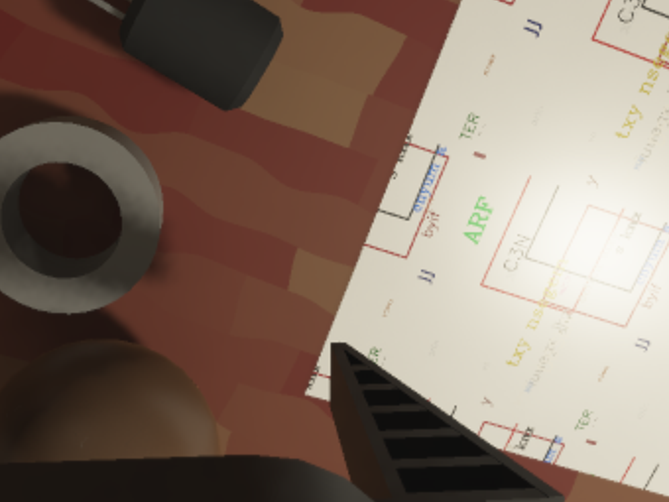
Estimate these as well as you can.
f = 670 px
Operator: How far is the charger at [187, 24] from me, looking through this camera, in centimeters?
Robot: About 15.2 centimeters.
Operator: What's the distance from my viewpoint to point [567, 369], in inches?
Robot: Approximately 9.3 inches.
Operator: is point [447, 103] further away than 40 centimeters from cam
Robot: no
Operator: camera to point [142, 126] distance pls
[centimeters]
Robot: Point [142, 126] sits about 18.6 centimeters away.
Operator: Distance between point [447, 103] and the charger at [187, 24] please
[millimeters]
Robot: About 83 millimeters, straight-line.
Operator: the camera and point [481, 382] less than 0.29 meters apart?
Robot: yes
